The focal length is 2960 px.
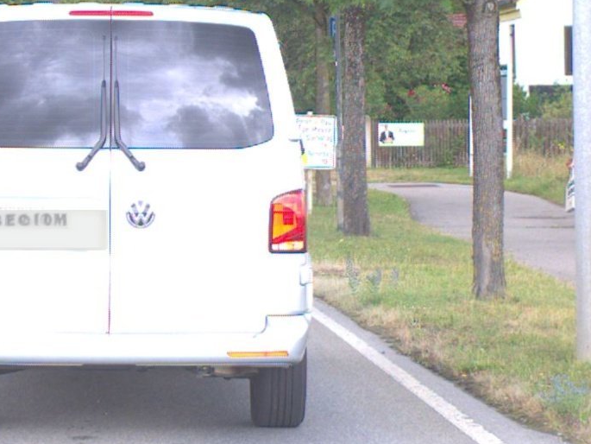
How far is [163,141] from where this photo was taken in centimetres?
1276

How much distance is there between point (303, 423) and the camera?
13.3 metres

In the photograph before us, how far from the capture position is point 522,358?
1756 cm

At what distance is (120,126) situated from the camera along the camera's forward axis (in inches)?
505

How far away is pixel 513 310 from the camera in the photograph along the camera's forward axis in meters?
21.2

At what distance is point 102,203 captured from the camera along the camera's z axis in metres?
12.8

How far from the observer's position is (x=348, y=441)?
44.2 feet

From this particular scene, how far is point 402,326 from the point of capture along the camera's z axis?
68.1 ft
